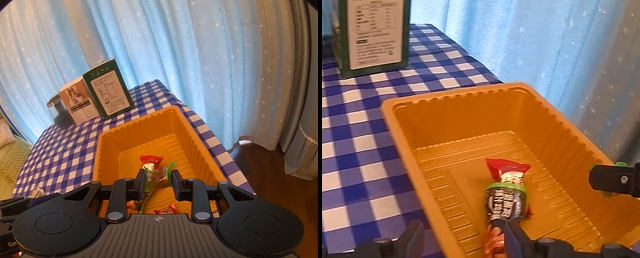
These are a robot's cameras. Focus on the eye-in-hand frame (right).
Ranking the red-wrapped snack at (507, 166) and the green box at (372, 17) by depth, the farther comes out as the green box.
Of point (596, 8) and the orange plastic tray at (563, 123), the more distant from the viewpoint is point (596, 8).
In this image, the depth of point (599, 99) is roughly 1.198 m.
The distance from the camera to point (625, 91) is 1.129 m.
